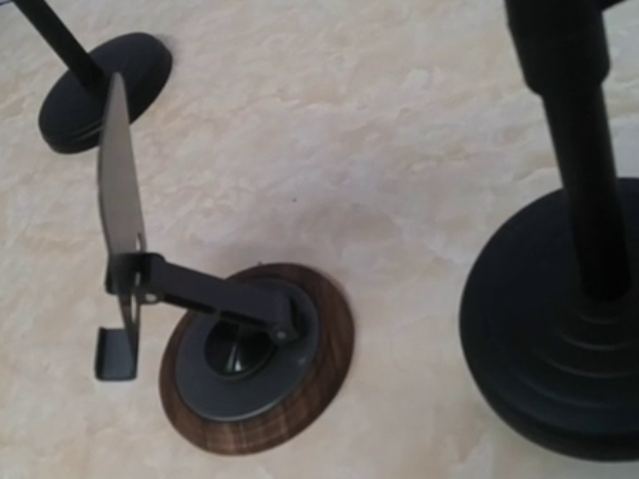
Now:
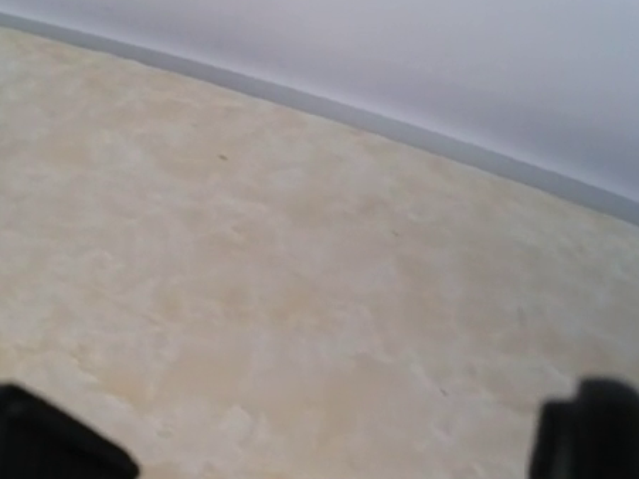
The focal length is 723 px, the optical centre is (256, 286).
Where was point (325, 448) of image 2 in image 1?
[492, 65]
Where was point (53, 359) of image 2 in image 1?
[260, 105]
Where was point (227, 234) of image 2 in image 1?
out of view
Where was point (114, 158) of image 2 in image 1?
out of view
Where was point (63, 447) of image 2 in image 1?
on the gripper
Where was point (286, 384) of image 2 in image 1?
[448, 43]
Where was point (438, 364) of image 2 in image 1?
out of view
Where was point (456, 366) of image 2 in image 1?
out of view
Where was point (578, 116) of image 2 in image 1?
out of view
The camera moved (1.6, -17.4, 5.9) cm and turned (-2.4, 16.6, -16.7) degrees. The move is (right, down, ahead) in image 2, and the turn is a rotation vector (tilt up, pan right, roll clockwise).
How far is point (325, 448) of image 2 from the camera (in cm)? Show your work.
Match in image 1: (492, 65)
Lens distortion: too large to triangulate
Depth by eye ~ 31.1 cm
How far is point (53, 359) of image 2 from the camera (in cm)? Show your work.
Match in image 1: (260, 105)
Lens distortion: small
Corrected for the turn = (260, 105) rotated by (2.4, -16.6, 16.7) degrees = (107, 45)
Shift in y = 45 - 359 = -314 px
Pixels from centre = 45 - 286 = -241 px
Depth = (focal length * move down - pixels from centre * move ahead) / shift = (723 * (-17.4) - (-241) * 5.9) / (-314) = (-12580.2 - (-1421.9)) / (-314) = -11158.3 / (-314) = 35.5 cm
